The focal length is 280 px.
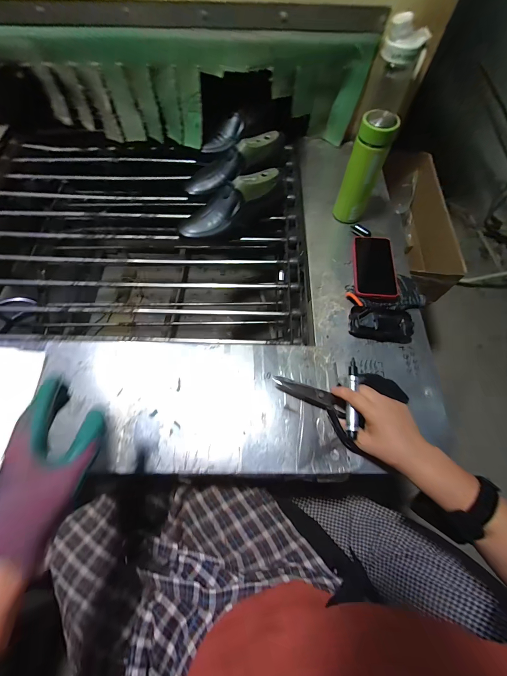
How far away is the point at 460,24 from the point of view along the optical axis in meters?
1.064

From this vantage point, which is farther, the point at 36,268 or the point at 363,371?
the point at 36,268

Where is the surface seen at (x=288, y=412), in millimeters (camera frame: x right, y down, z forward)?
(57, 121, 457)

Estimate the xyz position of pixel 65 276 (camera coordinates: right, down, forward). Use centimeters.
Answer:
(-80.9, -26.4, 120.8)

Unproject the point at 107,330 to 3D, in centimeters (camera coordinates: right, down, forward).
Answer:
(-66.5, -3.3, 127.5)

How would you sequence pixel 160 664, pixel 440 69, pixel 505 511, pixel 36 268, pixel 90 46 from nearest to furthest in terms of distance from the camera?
1. pixel 505 511
2. pixel 160 664
3. pixel 90 46
4. pixel 36 268
5. pixel 440 69

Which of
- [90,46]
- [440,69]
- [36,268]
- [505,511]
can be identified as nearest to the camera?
[505,511]

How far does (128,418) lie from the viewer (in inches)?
17.36

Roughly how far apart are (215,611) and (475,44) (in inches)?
72.09

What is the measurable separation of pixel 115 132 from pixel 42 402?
73.6 cm

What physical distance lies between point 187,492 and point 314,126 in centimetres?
88.7

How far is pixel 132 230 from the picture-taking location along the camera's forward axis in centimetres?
94.3

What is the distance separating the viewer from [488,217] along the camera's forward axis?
1344 mm

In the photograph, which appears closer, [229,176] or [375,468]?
[375,468]

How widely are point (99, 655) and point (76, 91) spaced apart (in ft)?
3.494

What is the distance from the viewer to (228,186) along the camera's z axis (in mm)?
588

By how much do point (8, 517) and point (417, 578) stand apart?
23.13 inches

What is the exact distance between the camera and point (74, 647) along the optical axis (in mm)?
434

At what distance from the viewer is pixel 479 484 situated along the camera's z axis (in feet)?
1.160

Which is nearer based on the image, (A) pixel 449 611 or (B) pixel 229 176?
(A) pixel 449 611

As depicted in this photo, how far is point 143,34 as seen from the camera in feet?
1.845

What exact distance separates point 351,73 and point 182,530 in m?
0.997

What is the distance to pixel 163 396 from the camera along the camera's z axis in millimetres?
457
